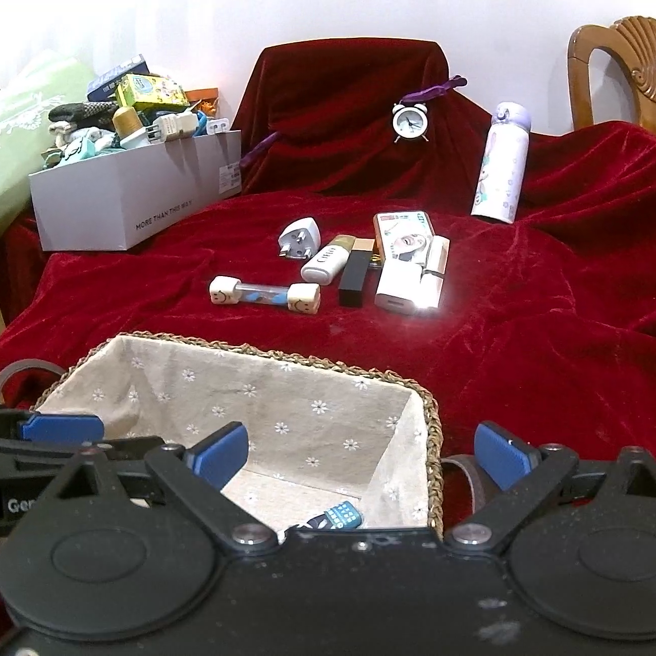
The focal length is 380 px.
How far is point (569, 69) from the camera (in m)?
0.381
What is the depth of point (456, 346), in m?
0.255
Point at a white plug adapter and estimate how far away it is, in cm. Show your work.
Location: (298, 242)
Edge pixels: (278, 240), (320, 237)
Size in pixels = √((320 − 278)² + (240 − 237)²) = 42 px
Actual size ≈ 4.4 cm
Distance = focal length × actual size / size in pixels = 380 × 4.4 / 42 = 39.8 cm
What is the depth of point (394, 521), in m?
0.171
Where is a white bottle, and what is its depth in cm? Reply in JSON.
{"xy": [503, 160], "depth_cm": 46.6}
